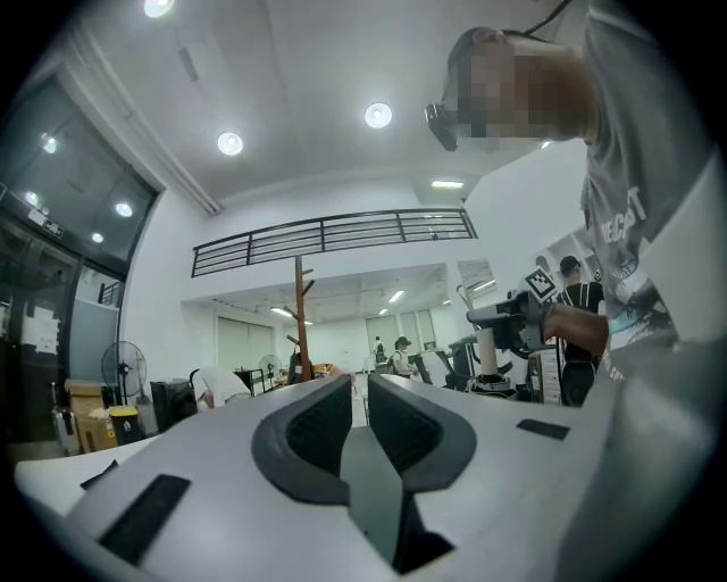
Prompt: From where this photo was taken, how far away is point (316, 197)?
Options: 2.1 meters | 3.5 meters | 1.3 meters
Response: 3.5 meters

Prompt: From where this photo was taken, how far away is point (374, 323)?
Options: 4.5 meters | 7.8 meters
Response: 7.8 meters

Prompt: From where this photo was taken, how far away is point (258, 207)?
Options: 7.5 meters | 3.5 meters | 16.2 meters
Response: 3.5 meters

